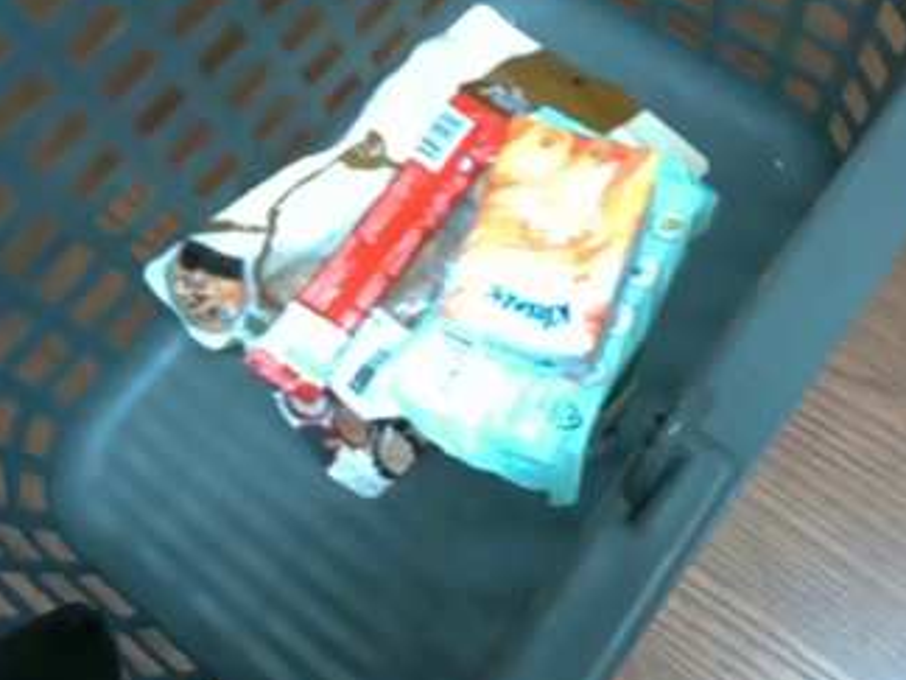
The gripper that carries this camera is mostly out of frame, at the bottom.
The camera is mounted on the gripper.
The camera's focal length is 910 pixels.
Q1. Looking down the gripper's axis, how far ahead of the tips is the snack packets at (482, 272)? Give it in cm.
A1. approx. 19.3 cm

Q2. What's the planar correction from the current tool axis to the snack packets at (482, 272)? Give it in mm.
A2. left: 30 mm / down: 36 mm

